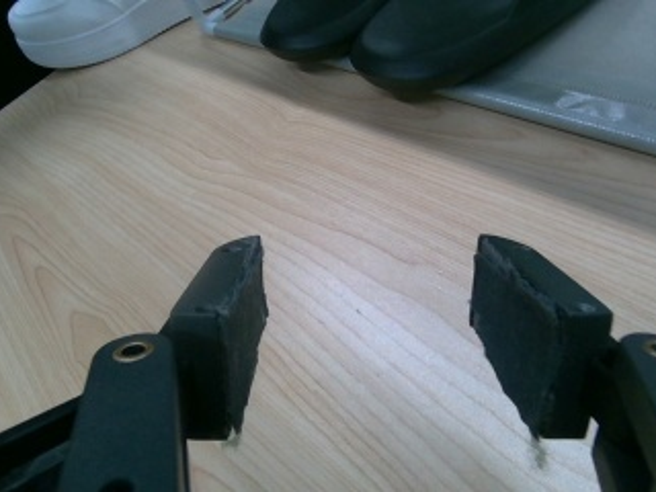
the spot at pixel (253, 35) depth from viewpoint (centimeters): 36.8
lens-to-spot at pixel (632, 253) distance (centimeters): 18.0
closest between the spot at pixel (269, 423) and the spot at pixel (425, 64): spot at pixel (269, 423)
